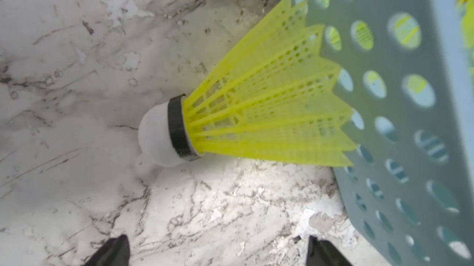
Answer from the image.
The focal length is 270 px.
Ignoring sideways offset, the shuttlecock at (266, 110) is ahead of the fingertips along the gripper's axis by 3 cm.
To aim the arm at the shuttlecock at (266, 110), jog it 2 cm right and 4 cm up.
